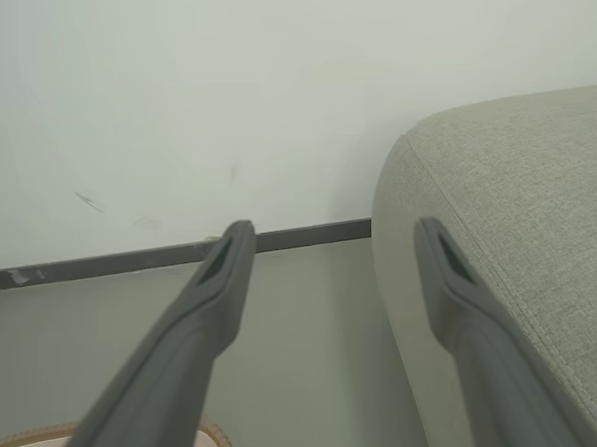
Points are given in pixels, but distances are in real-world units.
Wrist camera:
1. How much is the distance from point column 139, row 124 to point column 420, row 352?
~565 millimetres
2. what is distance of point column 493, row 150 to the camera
~352 millimetres
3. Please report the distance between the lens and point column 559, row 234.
~256 millimetres
